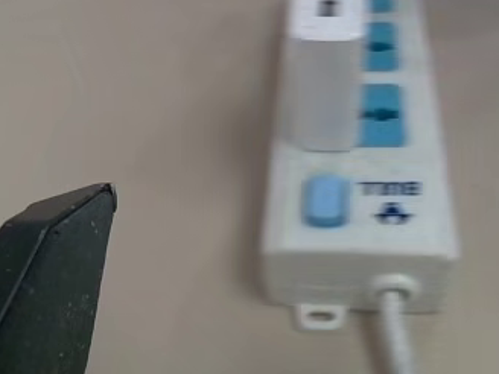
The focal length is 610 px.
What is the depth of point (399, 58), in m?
0.231
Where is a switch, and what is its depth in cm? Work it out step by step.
Pixel: (324, 190)
Endpoints: (303, 200), (347, 200)
Size in pixels = 347 − 303 = 44 px
Physical size ≈ 1.3 cm
Depth = focal length × physical size / size in pixels = 610 × 1.3 / 44 = 18.0 cm
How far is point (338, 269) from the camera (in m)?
0.178
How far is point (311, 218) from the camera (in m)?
0.178
